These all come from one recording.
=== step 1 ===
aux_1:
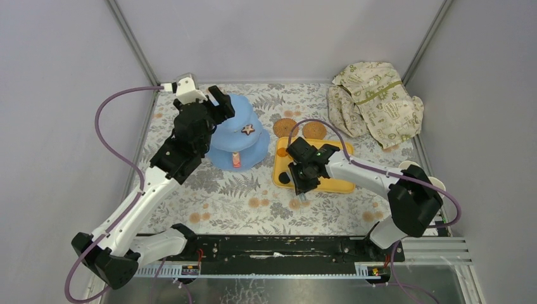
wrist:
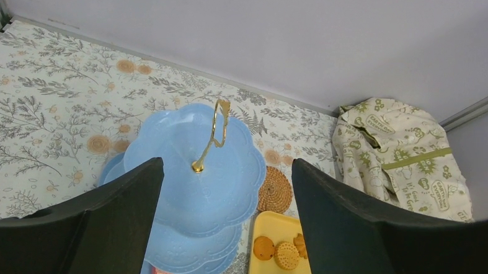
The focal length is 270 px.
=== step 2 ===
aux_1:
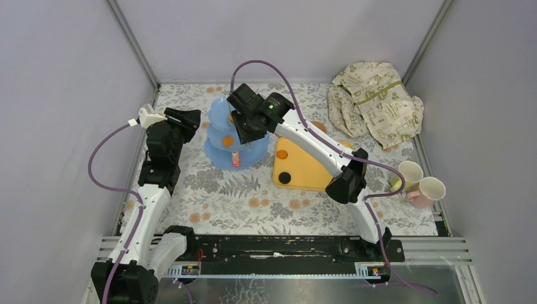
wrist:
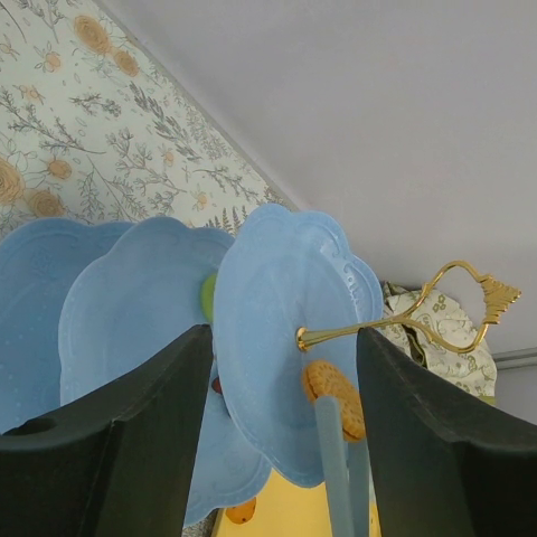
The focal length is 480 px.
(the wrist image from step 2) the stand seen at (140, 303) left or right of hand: left
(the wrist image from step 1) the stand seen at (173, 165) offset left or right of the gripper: left by 6.3 cm
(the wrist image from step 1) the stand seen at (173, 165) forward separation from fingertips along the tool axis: 7.9 cm
